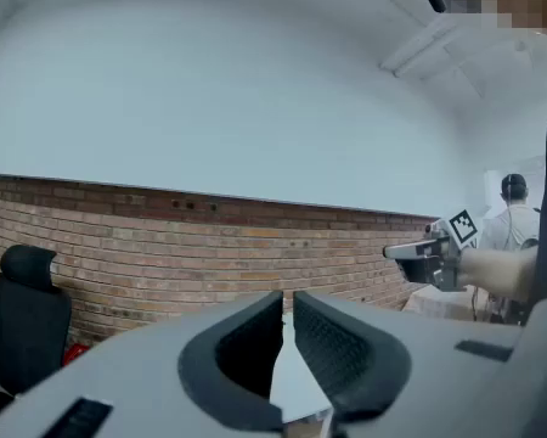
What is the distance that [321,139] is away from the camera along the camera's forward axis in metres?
0.989

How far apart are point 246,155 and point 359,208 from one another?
2.447 feet

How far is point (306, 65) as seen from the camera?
98.1 cm

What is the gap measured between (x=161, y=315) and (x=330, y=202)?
1.093 metres

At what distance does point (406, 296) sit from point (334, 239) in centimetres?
104.1

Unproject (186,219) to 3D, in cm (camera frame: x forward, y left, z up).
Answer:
(88.8, 44.2, -0.8)

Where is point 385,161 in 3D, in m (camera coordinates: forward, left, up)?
(1.170, -0.828, 0.415)

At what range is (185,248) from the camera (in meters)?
0.884

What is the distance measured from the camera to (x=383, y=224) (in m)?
1.319

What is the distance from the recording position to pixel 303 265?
1.084m

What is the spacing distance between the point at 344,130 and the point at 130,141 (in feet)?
3.932

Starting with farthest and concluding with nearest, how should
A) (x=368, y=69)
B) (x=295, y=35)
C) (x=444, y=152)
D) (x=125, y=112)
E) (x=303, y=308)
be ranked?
(x=444, y=152) > (x=368, y=69) > (x=295, y=35) > (x=125, y=112) > (x=303, y=308)

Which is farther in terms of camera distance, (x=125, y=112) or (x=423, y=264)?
(x=125, y=112)

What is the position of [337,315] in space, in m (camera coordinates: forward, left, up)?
(0.075, -0.028, -0.044)

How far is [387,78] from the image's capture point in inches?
50.12

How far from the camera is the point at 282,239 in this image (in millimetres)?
1047

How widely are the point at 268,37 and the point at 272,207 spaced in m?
1.156

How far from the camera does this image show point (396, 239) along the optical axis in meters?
1.369

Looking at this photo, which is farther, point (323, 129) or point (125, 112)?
point (323, 129)

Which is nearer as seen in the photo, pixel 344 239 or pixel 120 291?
pixel 120 291

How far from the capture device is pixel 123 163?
665 millimetres

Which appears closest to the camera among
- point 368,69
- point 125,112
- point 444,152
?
point 125,112

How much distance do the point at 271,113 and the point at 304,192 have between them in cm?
46.7
